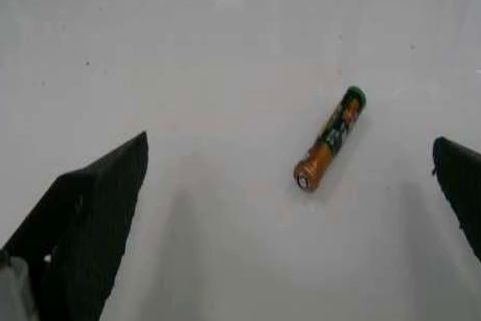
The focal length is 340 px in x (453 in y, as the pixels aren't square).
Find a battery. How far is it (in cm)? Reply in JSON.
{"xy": [329, 138], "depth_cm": 12.8}
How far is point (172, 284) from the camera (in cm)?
11.0
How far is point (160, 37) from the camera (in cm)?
19.4
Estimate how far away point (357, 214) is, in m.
0.118
